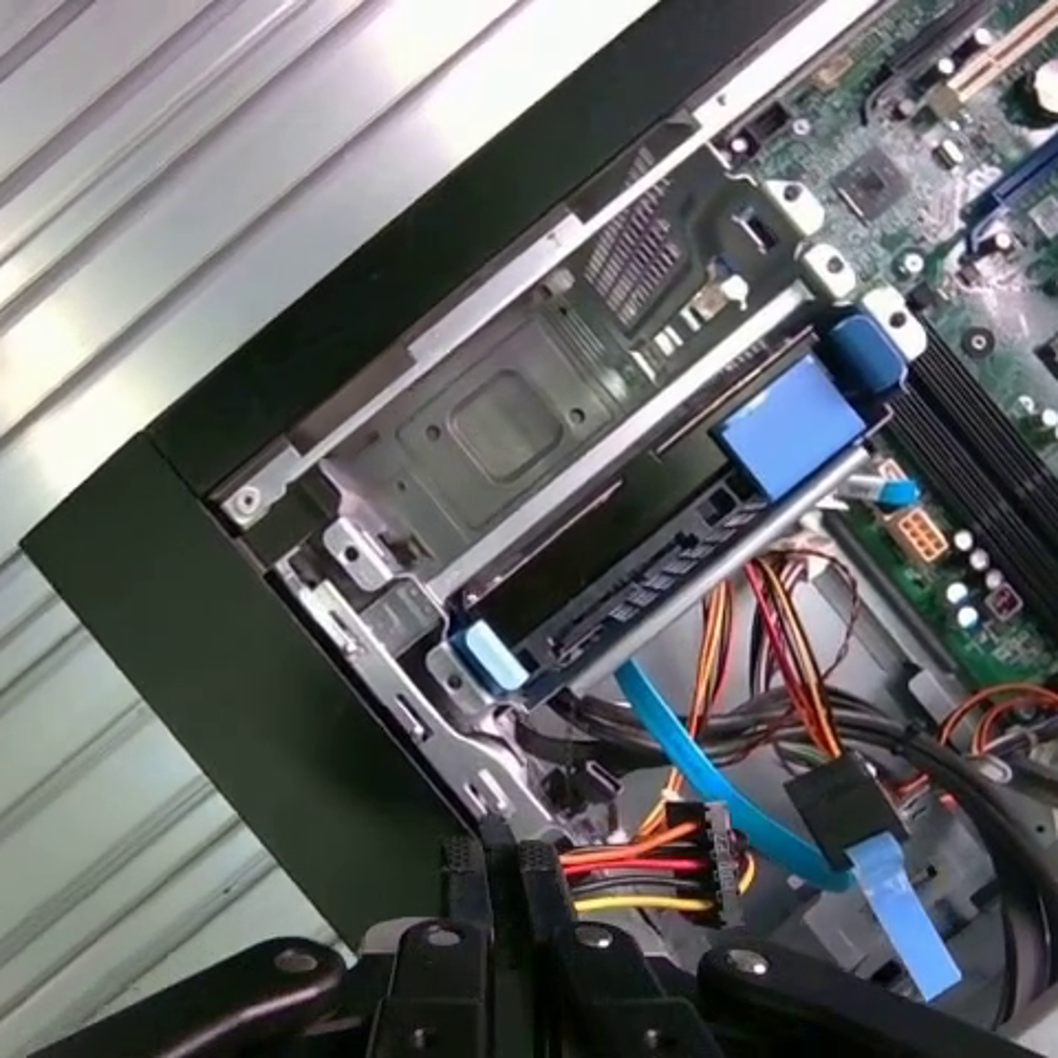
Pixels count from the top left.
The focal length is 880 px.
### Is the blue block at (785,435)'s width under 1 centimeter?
no

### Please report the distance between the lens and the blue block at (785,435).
19.2 centimeters

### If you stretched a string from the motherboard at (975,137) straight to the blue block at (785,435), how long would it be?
22.7 centimeters

